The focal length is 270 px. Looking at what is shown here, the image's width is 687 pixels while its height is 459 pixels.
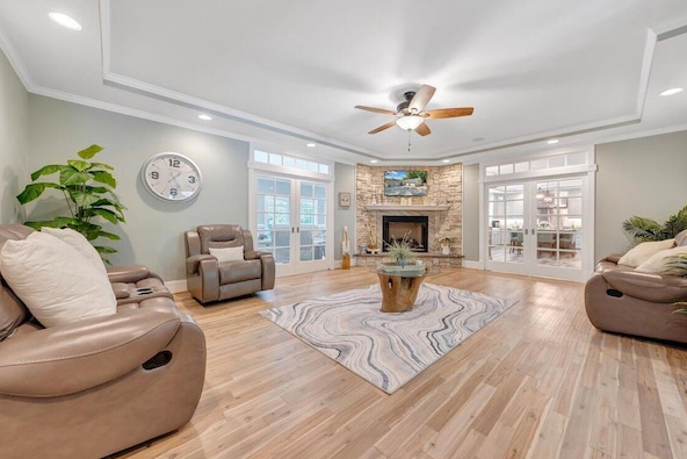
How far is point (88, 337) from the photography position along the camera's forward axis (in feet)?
3.80

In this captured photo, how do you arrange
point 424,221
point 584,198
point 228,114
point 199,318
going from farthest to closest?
point 424,221, point 584,198, point 228,114, point 199,318

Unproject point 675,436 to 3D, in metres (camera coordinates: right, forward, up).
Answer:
(1.69, 1.34, -1.05)

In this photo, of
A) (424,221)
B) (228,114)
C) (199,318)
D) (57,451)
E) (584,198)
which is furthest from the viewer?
(424,221)

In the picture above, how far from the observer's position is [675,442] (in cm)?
130

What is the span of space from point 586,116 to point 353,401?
4.71 m

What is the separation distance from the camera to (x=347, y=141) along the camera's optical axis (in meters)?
5.05

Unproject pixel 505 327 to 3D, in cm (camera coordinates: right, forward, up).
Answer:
(165, 272, -98)

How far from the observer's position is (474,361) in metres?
2.09

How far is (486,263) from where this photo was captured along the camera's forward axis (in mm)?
5747

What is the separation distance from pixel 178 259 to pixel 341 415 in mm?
3524

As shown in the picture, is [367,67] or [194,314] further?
[194,314]

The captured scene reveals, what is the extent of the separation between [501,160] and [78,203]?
669 centimetres

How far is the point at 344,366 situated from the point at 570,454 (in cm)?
132

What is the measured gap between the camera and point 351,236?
20.6 feet

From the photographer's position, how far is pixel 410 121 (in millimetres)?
3110

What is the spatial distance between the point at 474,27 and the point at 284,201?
3952 millimetres

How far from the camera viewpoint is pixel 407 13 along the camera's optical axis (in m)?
1.93

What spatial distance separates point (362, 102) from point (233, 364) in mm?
3130

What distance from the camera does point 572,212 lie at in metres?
4.64

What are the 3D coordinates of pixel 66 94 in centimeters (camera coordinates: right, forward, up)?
(-313, 321, 154)

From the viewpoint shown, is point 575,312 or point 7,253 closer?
point 7,253

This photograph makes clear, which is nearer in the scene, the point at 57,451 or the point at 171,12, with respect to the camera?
the point at 57,451
